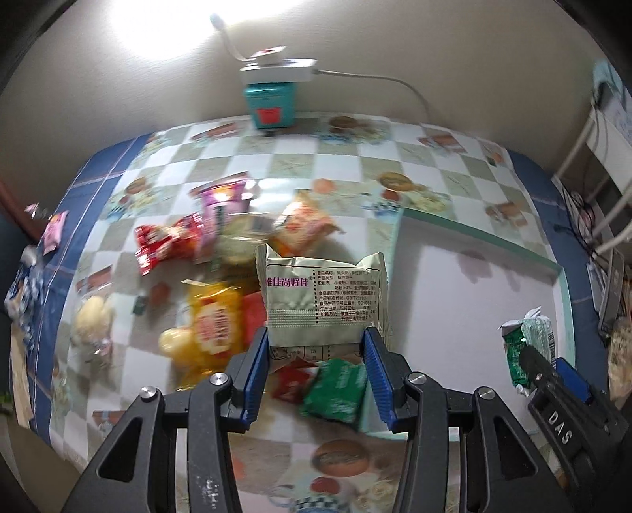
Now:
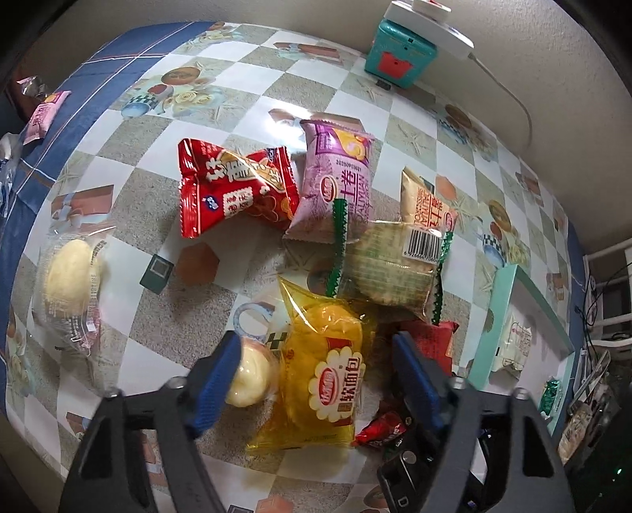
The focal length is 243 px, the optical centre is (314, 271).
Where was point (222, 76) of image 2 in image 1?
[160, 178]
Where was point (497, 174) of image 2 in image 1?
[391, 150]
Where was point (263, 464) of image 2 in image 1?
hidden
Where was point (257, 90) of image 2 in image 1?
[181, 180]
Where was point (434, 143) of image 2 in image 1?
[313, 157]
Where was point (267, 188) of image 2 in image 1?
[176, 238]
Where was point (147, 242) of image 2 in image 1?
[133, 290]
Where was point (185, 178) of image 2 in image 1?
[139, 248]
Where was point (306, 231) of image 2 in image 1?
[207, 255]
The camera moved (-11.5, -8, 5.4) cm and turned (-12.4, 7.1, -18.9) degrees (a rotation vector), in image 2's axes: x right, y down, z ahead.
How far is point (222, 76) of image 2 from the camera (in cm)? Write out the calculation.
In image 1: (160, 178)
Lens distortion: too large to triangulate
Estimated depth ≈ 18.8 cm
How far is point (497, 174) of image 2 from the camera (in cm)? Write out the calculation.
In image 1: (391, 150)
Lens distortion: too large to triangulate
Estimated depth ≈ 25.9 cm
